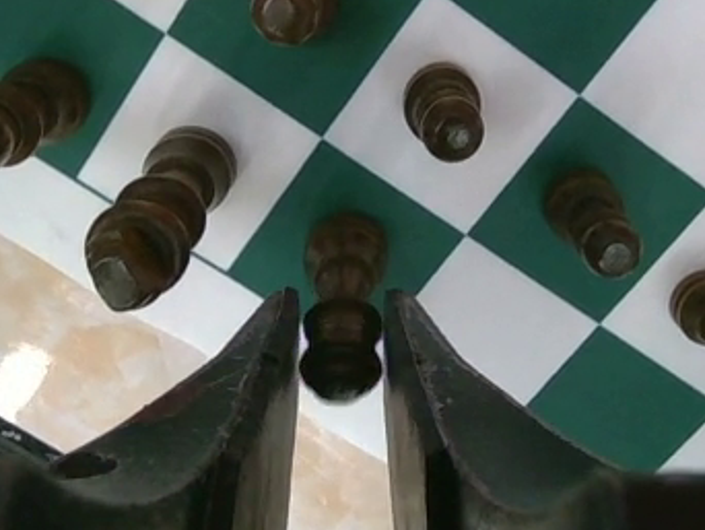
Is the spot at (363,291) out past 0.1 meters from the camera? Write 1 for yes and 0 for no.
1
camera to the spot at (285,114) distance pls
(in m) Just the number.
0.163
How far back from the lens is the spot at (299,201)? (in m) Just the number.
0.170
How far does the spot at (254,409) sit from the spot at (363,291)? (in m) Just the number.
0.062
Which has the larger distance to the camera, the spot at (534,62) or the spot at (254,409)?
spot at (534,62)
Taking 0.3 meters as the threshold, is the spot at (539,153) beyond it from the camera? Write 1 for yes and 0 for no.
0
